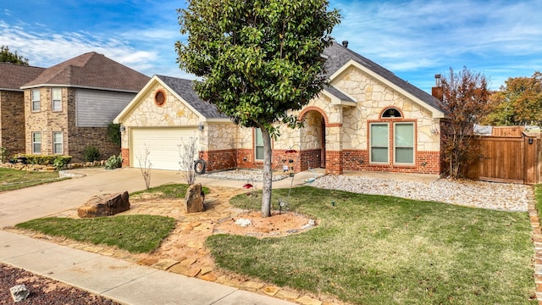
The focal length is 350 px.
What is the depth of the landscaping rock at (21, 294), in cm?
475.8
